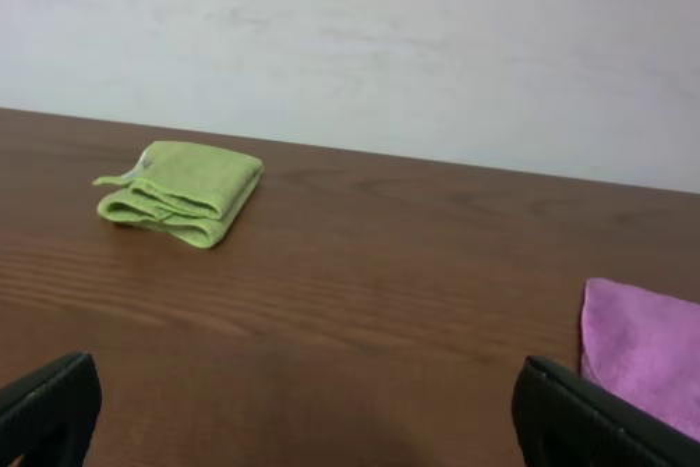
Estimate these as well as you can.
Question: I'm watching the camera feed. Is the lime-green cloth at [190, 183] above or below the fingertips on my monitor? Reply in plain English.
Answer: In the camera image, the lime-green cloth at [190, 183] is above the fingertips.

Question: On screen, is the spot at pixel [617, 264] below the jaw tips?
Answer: No.

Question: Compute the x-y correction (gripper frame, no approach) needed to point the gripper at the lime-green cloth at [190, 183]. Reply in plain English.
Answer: Shift 11 cm left and 8 cm down.

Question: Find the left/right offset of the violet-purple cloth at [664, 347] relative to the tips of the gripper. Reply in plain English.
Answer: It's 28 cm right.

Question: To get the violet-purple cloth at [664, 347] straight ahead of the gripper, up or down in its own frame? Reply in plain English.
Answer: Go down.

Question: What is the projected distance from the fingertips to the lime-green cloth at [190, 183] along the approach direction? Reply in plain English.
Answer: 32 cm more.

